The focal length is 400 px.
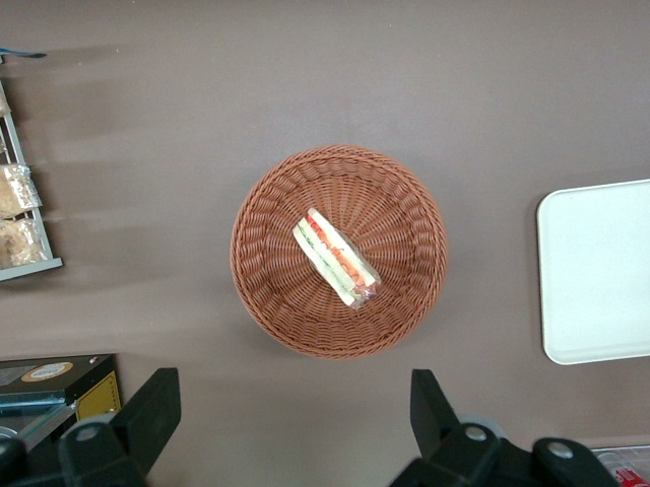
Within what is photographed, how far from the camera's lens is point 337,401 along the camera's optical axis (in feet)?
2.04

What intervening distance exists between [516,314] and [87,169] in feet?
2.22

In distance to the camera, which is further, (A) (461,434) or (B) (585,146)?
(B) (585,146)

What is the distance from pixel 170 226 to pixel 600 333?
0.67 metres

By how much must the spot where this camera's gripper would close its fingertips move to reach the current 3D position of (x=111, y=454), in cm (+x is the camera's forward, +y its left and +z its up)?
(-6.8, 4.1, 0.2)

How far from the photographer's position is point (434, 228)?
520mm

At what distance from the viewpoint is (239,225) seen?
0.53 m

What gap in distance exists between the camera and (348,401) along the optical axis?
0.62 meters

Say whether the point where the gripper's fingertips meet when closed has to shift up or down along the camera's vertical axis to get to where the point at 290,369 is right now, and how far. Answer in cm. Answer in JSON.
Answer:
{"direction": "down", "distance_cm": 13.8}

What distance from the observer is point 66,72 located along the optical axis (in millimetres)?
561

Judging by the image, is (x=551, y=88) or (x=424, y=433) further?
(x=551, y=88)

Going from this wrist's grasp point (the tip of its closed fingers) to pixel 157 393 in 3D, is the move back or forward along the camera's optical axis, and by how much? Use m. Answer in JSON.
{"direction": "back", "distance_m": 0.035}

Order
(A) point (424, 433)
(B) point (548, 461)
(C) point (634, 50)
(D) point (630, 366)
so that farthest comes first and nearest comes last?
(D) point (630, 366) > (C) point (634, 50) > (A) point (424, 433) > (B) point (548, 461)

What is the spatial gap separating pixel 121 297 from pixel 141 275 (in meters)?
0.05

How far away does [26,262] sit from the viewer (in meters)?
0.55

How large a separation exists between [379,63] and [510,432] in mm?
600

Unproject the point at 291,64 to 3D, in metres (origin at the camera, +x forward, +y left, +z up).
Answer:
(0.553, 0.050, 0.260)

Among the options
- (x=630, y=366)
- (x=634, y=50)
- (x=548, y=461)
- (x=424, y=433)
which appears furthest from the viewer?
(x=630, y=366)

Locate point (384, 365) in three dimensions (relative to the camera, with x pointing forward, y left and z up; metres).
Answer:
(0.612, -0.088, -0.182)

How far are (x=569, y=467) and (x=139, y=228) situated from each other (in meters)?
0.61

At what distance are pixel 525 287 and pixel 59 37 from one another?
767 millimetres

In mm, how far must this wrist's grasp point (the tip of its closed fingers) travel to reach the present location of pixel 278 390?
494

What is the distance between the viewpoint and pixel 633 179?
564mm

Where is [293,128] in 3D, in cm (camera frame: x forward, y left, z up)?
(56.5, 5.0, 17.3)

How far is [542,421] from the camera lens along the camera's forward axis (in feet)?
2.03

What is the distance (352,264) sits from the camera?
18.94 inches

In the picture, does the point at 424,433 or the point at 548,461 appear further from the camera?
the point at 424,433
